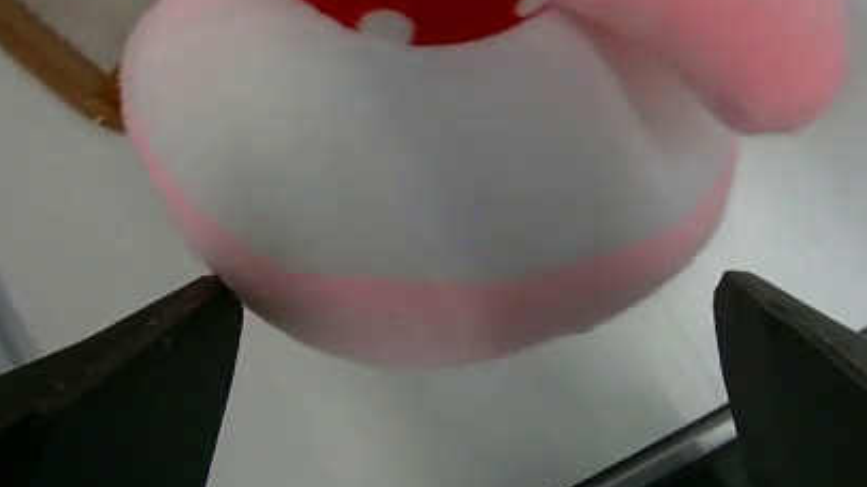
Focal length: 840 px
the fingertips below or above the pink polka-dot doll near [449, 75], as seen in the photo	below
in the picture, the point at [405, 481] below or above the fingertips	below
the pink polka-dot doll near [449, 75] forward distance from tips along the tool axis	0.006 meters
